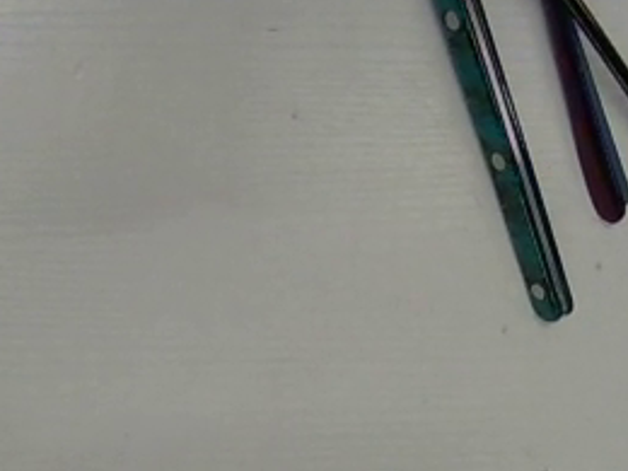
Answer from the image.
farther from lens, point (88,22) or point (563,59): point (563,59)
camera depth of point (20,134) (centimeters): 28
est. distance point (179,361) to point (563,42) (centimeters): 16
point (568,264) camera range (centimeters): 33
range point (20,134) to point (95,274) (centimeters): 5
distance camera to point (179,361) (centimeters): 29
